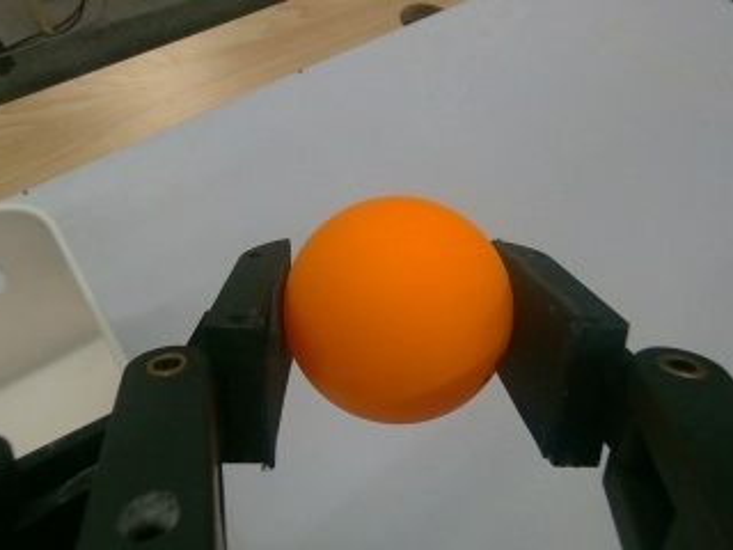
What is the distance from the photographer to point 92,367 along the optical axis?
0.24 m

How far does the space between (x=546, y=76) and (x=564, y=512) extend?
12.27 inches

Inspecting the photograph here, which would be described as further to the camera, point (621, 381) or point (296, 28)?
point (296, 28)

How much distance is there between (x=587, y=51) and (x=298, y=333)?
1.394 ft

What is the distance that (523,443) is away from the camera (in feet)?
0.84

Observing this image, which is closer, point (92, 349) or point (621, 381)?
point (621, 381)

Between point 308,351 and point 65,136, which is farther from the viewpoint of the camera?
point 65,136

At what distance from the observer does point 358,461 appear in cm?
24.0

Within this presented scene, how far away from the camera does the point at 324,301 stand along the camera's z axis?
87 mm

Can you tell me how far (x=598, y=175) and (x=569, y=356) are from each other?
0.31m

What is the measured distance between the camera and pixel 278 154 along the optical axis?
326 mm

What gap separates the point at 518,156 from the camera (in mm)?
350

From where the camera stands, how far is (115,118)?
1.154 feet

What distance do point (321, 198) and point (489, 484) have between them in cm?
18.7

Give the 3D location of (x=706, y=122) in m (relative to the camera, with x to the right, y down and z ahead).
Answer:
(0.257, -0.116, 0.389)

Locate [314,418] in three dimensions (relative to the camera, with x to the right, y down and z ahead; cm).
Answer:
(-2.6, 7.2, 24.7)

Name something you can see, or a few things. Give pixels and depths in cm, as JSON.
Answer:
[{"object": "orange ball", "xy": [399, 308], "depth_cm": 8.4}]

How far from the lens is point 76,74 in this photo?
4.193ft
